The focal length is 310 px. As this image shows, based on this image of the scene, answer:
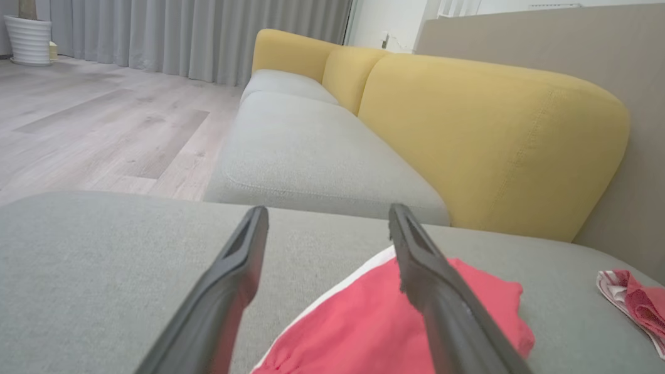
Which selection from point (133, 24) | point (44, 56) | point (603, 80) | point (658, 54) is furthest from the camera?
point (133, 24)

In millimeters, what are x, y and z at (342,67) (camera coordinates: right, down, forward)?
(67, -821, 2100)

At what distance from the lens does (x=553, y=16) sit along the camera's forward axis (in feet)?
3.083

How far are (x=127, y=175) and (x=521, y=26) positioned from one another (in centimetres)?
156.3

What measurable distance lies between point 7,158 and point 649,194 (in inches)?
77.75

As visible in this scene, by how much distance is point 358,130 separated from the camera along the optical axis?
1120mm

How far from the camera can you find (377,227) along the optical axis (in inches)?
18.79

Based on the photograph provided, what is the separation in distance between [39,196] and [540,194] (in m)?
0.889

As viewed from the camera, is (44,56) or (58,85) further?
(44,56)

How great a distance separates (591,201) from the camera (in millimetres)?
717

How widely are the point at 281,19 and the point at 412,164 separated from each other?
3075 millimetres

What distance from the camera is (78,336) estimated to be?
0.706ft

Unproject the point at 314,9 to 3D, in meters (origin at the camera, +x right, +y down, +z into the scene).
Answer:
(-0.199, -1.990, 3.394)

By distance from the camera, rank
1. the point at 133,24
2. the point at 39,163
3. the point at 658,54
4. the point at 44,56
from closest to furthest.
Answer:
1. the point at 658,54
2. the point at 39,163
3. the point at 44,56
4. the point at 133,24

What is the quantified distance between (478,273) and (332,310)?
20.7 centimetres

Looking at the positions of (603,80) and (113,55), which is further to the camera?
(113,55)

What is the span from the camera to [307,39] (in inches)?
106.84

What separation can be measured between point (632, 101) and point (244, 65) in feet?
11.479

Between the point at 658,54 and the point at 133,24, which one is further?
the point at 133,24

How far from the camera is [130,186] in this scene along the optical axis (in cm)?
110.1

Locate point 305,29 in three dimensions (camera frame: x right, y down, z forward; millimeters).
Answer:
(-303, -1797, 3462)

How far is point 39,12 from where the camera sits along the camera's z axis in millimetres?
2661

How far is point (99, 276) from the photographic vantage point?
27.0cm
